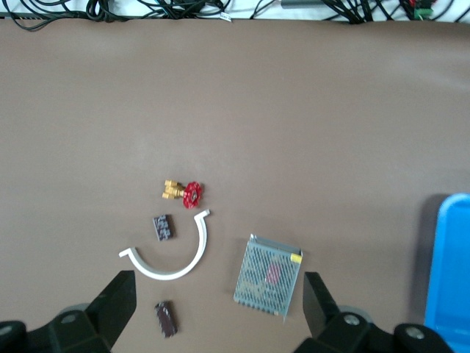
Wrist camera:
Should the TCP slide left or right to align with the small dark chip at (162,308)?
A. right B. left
B
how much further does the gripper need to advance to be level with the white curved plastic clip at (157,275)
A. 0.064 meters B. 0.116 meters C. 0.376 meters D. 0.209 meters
C
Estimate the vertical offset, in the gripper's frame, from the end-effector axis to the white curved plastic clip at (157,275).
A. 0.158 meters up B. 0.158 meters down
B
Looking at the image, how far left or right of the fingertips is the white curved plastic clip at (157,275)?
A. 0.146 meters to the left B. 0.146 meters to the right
A
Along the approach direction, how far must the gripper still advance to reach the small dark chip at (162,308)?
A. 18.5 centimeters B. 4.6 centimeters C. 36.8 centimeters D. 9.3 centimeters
C
